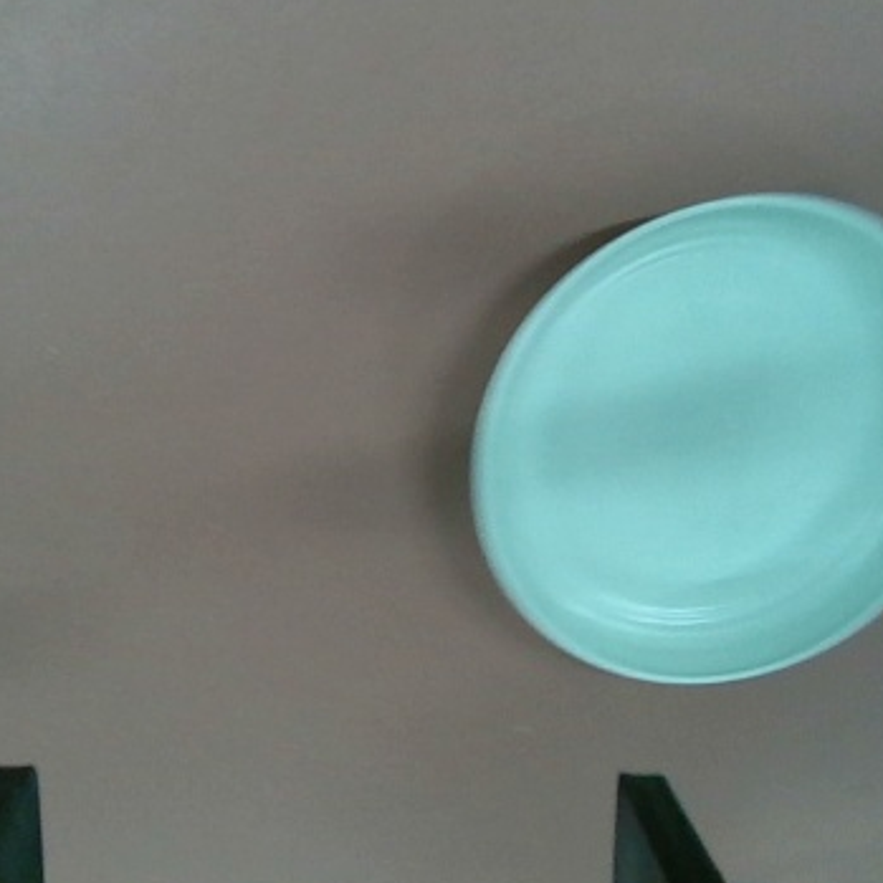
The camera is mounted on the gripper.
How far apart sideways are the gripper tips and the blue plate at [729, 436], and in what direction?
14.5 cm right

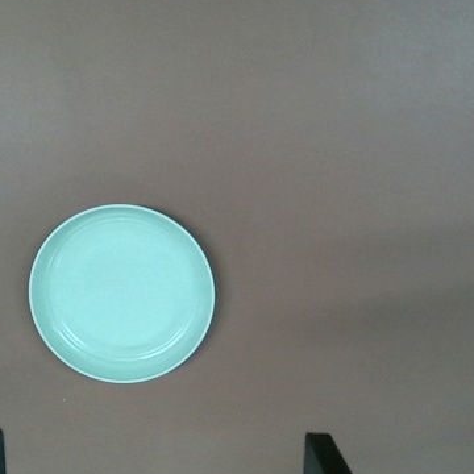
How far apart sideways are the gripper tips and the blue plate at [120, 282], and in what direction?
6.5 cm left

